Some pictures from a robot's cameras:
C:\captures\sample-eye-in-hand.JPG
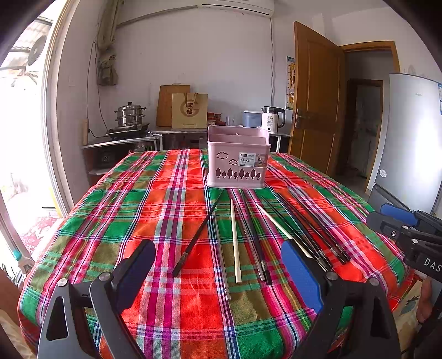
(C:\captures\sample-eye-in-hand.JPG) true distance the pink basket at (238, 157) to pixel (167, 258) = 26.6 cm.
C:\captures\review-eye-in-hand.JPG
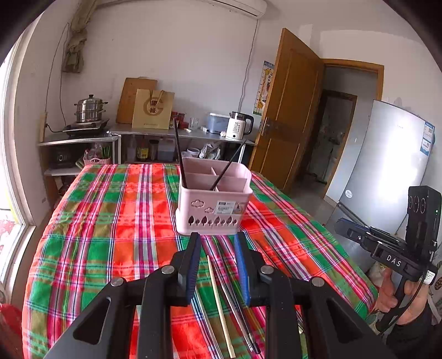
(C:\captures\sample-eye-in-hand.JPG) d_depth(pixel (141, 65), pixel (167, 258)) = 102.3 cm.
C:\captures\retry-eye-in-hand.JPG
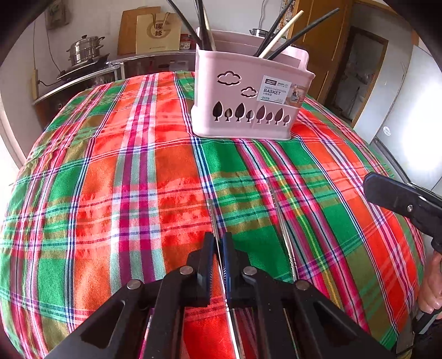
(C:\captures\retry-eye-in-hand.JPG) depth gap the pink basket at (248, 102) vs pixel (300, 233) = 4.0 cm.
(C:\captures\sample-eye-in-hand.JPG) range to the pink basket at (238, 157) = 38.0 cm.
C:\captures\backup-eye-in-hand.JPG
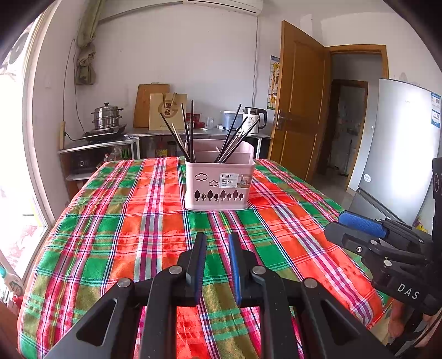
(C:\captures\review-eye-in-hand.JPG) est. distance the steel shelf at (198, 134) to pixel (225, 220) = 111.0 cm.
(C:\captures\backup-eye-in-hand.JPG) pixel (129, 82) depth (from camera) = 120.3 cm.
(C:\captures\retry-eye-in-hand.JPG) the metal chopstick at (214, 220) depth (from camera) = 13.7 cm.
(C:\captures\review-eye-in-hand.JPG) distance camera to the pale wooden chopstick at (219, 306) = 21.9 cm.
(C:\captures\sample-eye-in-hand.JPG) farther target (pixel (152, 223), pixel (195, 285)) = Pixel (152, 223).
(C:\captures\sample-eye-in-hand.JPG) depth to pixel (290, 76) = 149.5 cm.
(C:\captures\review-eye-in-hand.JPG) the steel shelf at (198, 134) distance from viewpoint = 131.6 cm.
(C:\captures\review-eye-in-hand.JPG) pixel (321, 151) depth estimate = 326.7 cm.
